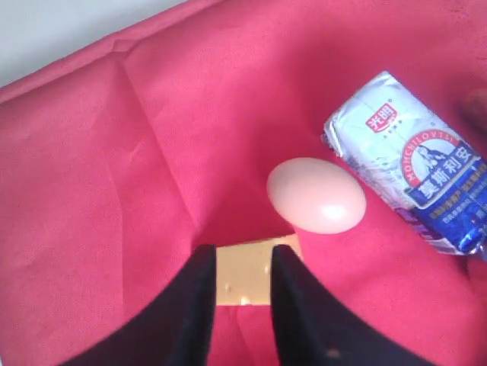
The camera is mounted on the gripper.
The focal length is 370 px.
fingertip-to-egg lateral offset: right 1.6 inches
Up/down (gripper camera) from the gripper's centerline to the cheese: down
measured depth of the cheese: 8.3 inches
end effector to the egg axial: 3.6 inches
